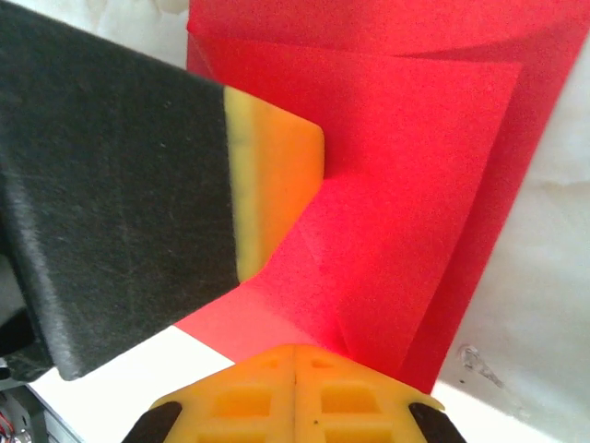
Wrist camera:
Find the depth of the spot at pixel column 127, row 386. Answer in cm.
I'd estimate 19.4cm.
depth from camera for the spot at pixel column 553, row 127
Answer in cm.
Somewhere near 6.9cm.
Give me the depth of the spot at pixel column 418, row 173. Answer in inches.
Roughly 3.3in.
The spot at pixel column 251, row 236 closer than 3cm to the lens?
Nope
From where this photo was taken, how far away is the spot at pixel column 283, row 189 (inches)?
Its depth is about 2.9in.
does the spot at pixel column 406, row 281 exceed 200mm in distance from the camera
Nope
